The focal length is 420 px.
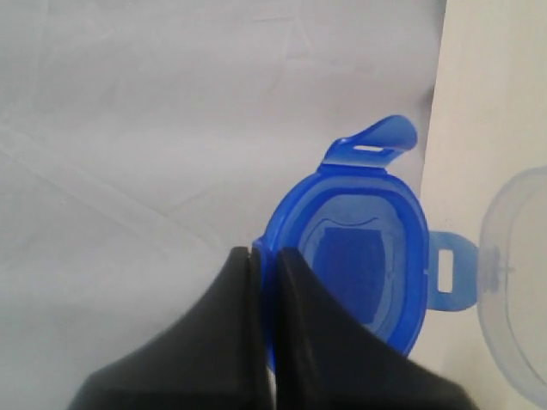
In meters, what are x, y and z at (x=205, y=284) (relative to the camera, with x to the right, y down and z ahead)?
(-0.078, 0.090, 0.487)

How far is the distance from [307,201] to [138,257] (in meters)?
0.373

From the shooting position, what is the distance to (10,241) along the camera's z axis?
0.451 metres

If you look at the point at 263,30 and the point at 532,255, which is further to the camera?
the point at 263,30

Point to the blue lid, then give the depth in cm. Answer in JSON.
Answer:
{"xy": [364, 258], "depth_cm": 15.2}

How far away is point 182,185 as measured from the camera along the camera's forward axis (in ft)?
1.539

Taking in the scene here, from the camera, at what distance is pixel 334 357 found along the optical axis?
2.57 inches

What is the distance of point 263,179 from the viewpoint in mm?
484

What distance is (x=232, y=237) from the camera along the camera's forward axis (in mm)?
486

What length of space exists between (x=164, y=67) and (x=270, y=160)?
0.153m

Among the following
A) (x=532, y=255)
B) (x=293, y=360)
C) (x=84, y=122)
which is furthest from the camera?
(x=84, y=122)

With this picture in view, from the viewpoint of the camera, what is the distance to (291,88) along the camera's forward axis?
1.560 feet

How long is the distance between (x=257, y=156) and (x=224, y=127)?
50 mm

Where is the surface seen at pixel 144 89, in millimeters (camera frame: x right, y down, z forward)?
(-138, -124, 451)

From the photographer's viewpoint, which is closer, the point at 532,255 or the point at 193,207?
the point at 532,255

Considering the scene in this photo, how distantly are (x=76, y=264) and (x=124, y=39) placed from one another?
0.245 metres

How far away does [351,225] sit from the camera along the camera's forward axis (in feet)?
0.490

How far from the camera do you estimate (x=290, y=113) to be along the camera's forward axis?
479 mm
